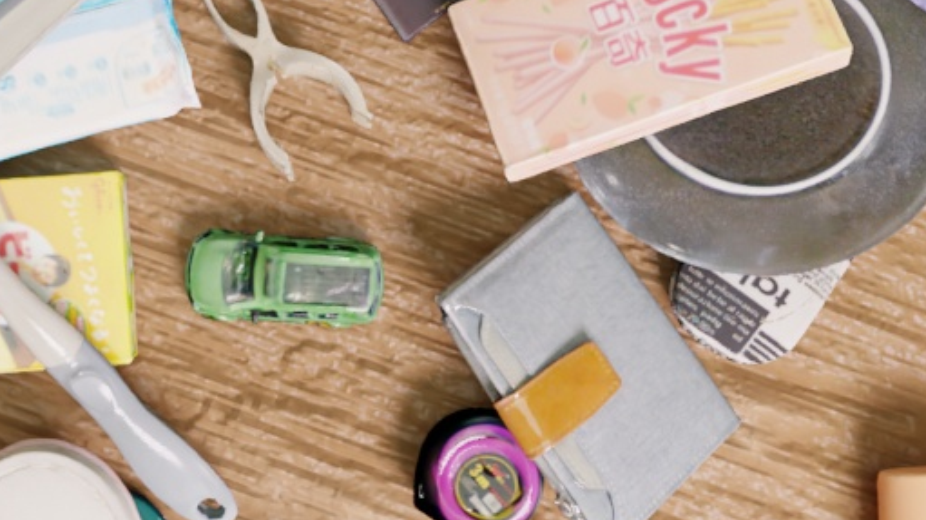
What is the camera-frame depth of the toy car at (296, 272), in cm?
75.4
